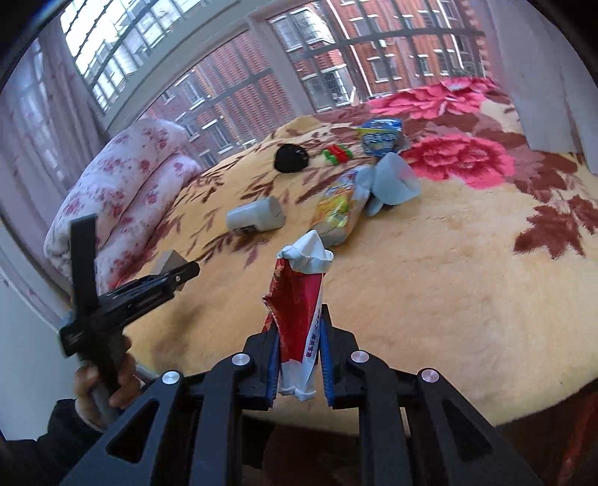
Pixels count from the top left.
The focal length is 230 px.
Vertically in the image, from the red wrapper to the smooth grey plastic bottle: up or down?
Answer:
up
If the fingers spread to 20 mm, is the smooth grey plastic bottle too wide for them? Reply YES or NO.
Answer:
YES
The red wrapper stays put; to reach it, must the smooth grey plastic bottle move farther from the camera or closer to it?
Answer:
closer
